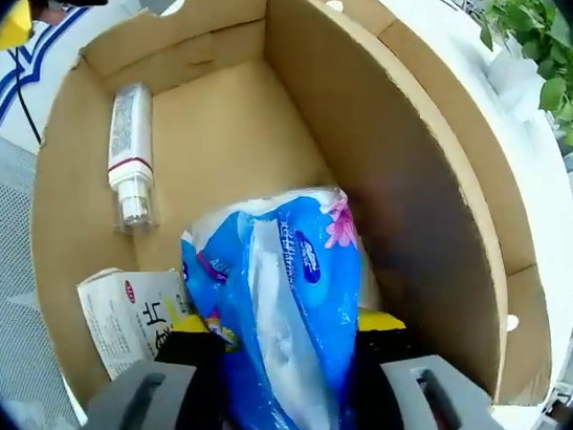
Camera distance of the tube seen at (129, 159)? (Unit: cm) 11.2
Which has the larger depth value, the spot at pixel (201, 168) or the white carton seen at (141, 319)? spot at pixel (201, 168)
Which is farther out, the spot at pixel (213, 255) or the spot at pixel (237, 68)? spot at pixel (237, 68)
how far is the tube seen at (129, 159) from the blue tissue pack seen at (284, 313) in real life
(Unit: cm) 12.7
Camera-to-blue tissue pack seen at (284, 313) range? (Unit: cm) 6.8
am i right that the spot at pixel (358, 214) is further from camera than the spot at pixel (384, 319)
Return a boolean. True
Find the distance between the spot at pixel (200, 236) and the camera. (Unit: cm) 9.6
